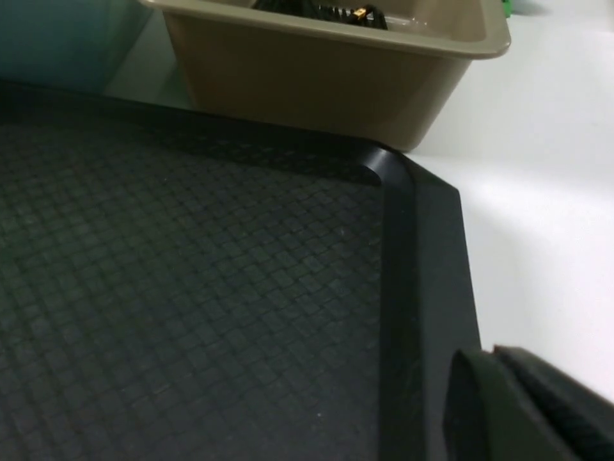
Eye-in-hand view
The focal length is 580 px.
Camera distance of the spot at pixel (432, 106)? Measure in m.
0.381 m
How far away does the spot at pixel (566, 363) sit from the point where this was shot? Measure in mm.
292 mm
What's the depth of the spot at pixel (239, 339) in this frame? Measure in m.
0.271 m
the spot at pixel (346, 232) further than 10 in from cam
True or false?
true
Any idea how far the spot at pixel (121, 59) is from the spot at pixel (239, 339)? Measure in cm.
28.3 cm
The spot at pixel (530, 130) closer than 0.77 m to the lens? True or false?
true
